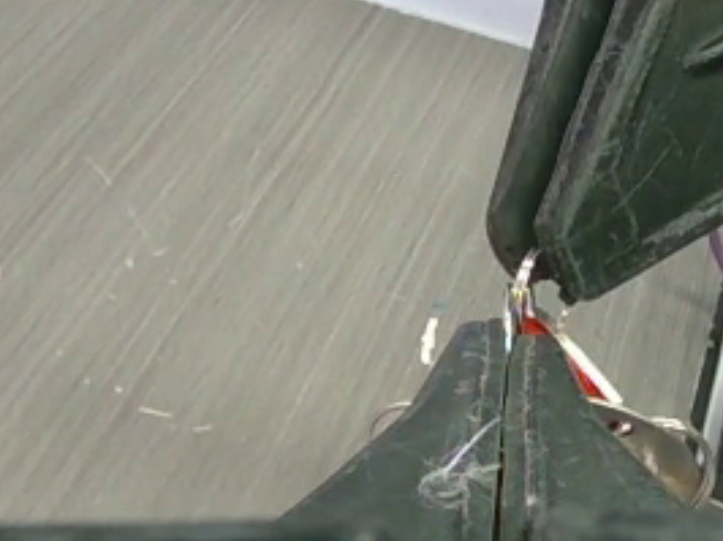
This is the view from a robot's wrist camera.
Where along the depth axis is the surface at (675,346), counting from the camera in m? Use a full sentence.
From the lens, the surface at (675,346) is about 0.60m away.
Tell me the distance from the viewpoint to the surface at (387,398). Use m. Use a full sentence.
The distance from the camera to the surface at (387,398) is 0.57m.
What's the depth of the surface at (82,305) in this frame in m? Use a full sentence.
Seen from the camera, the surface at (82,305) lies at a depth of 0.61m.
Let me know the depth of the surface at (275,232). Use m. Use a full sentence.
Along the camera's viewing axis, the surface at (275,232) is 0.65m out.
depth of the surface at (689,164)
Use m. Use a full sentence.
The distance between the lens and the surface at (689,164) is 0.15m.
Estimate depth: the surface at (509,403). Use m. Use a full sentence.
The camera is separated from the surface at (509,403) by 0.11m.
